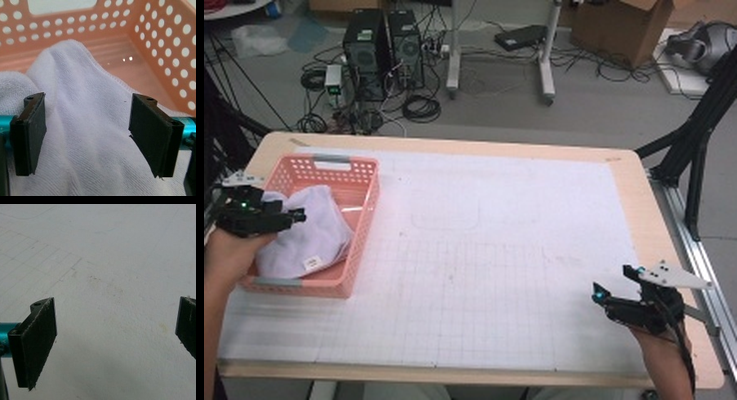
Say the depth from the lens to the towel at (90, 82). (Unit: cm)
About 20.1 cm

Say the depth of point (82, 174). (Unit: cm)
About 14.6 cm

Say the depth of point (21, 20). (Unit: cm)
About 18.3 cm

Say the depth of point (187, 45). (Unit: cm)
About 19.2 cm

